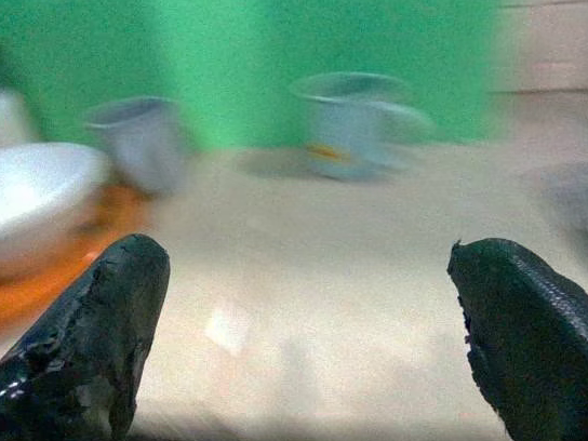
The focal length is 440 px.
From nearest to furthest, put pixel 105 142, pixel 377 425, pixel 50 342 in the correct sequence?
pixel 50 342, pixel 377 425, pixel 105 142

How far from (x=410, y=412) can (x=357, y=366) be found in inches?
1.43

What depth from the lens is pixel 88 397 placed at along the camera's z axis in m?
0.063

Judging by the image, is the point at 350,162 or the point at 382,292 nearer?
the point at 382,292

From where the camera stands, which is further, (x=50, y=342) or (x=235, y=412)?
(x=235, y=412)

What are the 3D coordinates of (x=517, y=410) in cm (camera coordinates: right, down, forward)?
(3.9, 3.3, 7.7)

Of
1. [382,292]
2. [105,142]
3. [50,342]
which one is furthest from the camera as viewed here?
[105,142]

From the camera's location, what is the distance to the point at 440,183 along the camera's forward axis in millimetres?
412

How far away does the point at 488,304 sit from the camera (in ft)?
0.283

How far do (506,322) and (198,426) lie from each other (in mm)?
188

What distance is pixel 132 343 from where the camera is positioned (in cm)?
7.6

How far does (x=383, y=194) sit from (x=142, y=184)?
0.221 m

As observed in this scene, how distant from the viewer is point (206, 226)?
387mm

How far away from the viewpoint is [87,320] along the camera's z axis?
0.065 metres

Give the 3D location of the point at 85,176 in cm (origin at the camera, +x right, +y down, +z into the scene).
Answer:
(-15.6, -3.3, 32.4)

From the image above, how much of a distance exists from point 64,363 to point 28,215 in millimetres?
255

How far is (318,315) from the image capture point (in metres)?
0.279

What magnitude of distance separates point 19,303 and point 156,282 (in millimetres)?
242

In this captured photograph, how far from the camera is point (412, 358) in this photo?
0.243 meters

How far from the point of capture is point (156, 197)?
1.362 feet

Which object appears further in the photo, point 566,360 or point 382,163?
point 382,163

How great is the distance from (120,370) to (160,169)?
35.9cm

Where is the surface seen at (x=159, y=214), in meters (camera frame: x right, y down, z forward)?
(-0.128, -0.006, 0.412)
